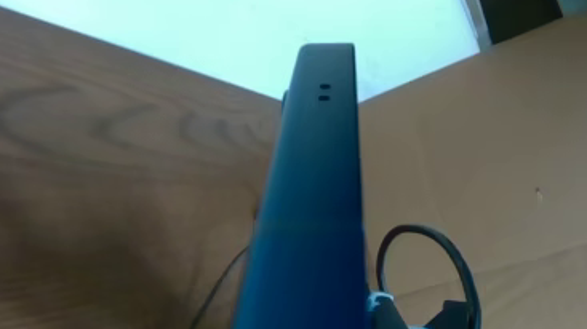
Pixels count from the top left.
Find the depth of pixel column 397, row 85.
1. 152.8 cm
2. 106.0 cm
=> 2.
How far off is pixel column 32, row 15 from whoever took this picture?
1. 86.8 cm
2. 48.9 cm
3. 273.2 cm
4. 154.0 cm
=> 2.
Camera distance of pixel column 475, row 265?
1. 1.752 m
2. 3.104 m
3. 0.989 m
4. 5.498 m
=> 3.
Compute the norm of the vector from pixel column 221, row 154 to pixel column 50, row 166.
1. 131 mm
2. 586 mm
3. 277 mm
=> 3.
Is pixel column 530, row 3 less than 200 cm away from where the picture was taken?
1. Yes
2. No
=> 1.
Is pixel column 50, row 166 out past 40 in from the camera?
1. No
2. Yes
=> 1.
